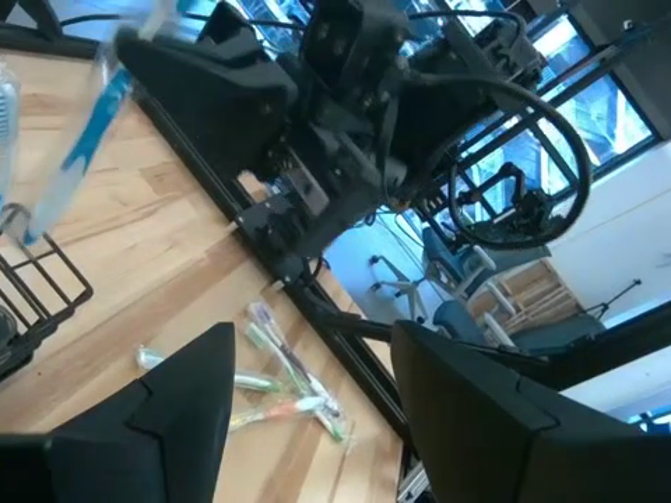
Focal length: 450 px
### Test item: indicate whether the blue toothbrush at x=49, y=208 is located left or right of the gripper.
Left.

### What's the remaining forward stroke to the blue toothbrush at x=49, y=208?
About 13.6 cm.

